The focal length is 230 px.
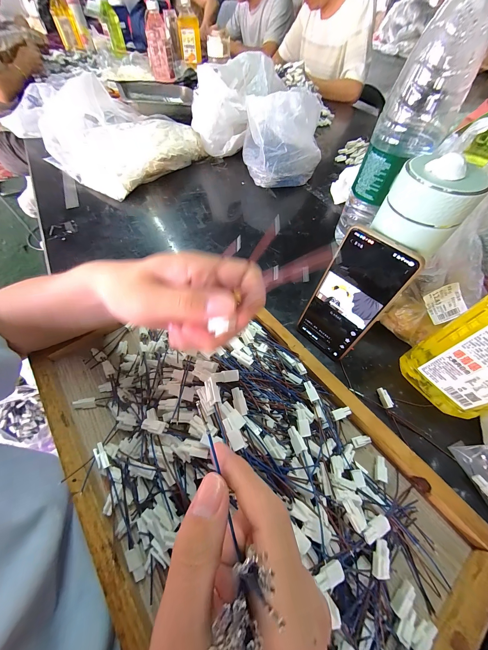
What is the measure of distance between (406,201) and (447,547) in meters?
0.34

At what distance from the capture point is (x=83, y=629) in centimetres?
20.2

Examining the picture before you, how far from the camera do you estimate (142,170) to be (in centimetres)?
57.1

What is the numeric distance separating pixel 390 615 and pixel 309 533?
4.51 inches

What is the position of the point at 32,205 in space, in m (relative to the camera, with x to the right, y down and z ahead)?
(-1.728, -0.979, 1.902)

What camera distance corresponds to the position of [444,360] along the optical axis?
0.852 ft

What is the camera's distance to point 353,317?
0.938ft

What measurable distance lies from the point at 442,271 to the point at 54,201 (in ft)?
2.55

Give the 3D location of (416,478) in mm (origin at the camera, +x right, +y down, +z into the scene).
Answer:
(182, 163, 247)

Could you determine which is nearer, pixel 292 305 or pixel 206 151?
pixel 292 305

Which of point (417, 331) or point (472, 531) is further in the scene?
point (417, 331)

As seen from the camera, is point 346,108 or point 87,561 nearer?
point 87,561

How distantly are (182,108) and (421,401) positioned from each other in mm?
981

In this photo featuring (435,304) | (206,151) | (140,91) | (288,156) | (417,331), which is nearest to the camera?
(435,304)

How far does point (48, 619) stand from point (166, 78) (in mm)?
1627

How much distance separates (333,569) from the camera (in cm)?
17.4

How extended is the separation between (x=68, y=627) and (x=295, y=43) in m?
2.08

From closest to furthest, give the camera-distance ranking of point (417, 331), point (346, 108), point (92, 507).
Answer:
1. point (92, 507)
2. point (417, 331)
3. point (346, 108)

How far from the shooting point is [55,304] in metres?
0.24

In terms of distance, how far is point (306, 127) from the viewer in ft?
1.79

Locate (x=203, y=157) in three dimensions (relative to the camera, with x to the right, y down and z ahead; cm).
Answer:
(-11.8, -49.5, 68.7)

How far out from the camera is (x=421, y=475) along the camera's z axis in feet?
0.80

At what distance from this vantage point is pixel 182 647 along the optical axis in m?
0.09
